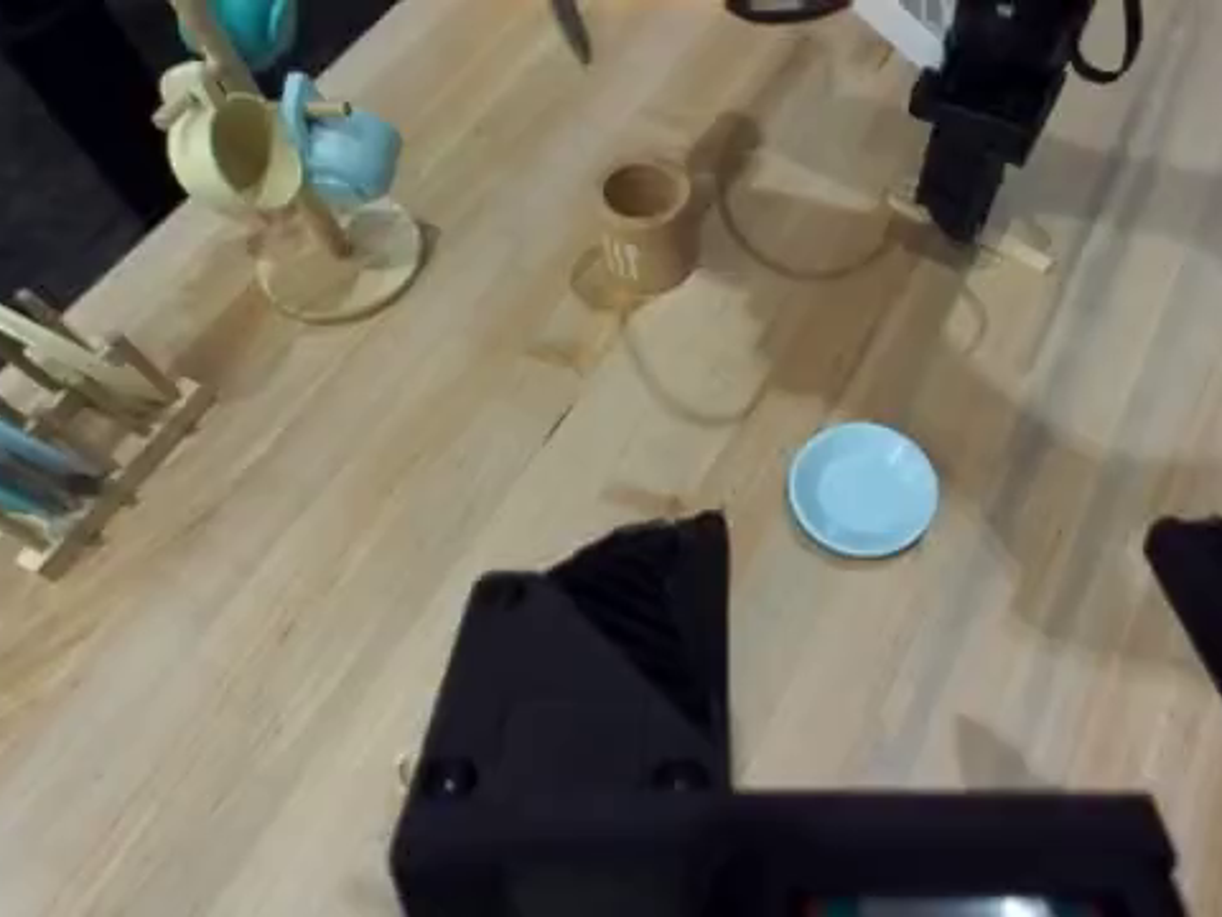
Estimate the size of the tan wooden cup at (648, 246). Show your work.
Actual size ≈ 7.7 cm
Edge pixels: (645, 161), (650, 293)
Apparent size = √((650 − 645)² + (293 − 161)²) = 132 px
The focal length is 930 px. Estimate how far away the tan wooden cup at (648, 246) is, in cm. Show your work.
Depth = focal length × actual size ÷ apparent size = 930 × 7.7 ÷ 132 = 54.2 cm
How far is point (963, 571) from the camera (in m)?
0.481
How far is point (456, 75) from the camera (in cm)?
67.1
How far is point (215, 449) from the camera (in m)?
0.524
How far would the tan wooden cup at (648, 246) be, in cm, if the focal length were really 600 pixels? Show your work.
Depth = focal length × actual size ÷ apparent size = 600 × 7.7 ÷ 132 = 35.0 cm
